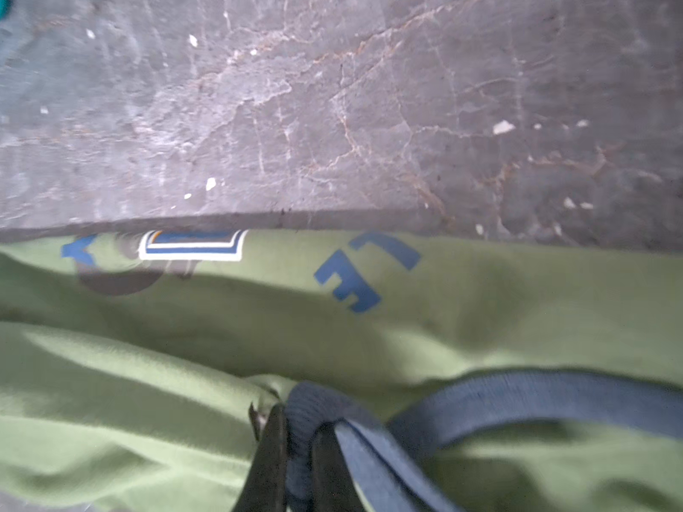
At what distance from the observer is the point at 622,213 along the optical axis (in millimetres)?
120

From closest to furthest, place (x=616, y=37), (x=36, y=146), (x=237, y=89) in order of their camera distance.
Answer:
1. (x=616, y=37)
2. (x=237, y=89)
3. (x=36, y=146)

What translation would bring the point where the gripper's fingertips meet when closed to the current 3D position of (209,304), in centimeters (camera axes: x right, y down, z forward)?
(-5.2, -2.8, 4.0)

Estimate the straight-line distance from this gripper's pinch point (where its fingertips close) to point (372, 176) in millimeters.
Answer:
95

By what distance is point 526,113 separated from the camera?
11.9 centimetres

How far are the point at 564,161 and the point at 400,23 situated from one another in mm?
82

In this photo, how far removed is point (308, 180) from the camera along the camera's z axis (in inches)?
5.32

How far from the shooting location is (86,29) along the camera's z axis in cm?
14.4

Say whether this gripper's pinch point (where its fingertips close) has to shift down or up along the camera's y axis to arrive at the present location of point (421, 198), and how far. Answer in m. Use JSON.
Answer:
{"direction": "up", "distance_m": 0.073}

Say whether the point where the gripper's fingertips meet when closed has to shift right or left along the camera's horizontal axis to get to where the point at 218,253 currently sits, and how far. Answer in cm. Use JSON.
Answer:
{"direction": "left", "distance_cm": 4.5}

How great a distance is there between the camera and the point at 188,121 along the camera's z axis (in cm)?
14.1

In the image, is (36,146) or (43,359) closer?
(43,359)

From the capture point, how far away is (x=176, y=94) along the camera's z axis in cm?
14.0

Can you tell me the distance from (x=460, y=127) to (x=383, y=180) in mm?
35

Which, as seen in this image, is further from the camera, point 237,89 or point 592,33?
point 237,89

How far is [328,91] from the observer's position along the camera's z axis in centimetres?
12.9

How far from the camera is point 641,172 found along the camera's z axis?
4.61 inches

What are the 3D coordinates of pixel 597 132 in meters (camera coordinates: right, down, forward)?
(0.091, -0.042, 0.117)

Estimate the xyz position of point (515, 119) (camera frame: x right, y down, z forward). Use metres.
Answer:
(0.066, -0.049, 0.120)

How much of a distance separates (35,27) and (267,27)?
15.3cm

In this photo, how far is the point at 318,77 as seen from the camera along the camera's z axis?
0.422 ft

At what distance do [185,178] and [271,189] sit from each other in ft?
0.164

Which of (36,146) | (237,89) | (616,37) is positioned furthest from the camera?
(36,146)

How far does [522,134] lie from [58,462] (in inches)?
10.83

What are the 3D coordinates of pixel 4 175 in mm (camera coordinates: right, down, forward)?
(-228, -51, 165)

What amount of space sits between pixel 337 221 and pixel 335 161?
0.084 ft

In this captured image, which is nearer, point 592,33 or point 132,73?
point 592,33
